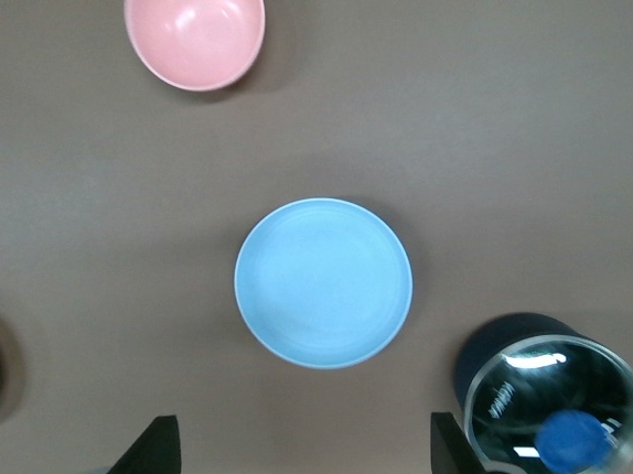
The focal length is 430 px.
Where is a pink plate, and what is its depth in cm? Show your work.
Location: (200, 44)
Endpoints: (133, 45), (260, 45)
Apparent span = 260 - 133 = 127 px
True span ~ 12.6 cm
Distance from the camera = focal length * true span / apparent span = 430 * 12.6 / 127 = 42.7 cm
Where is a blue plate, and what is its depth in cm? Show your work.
Location: (324, 270)
Endpoints: (235, 283), (411, 283)
Apparent span = 411 - 235 = 176 px
True span ~ 19.8 cm
Distance from the camera = focal length * true span / apparent span = 430 * 19.8 / 176 = 48.4 cm
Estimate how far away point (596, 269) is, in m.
0.467
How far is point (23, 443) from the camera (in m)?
0.585
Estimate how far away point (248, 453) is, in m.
0.556
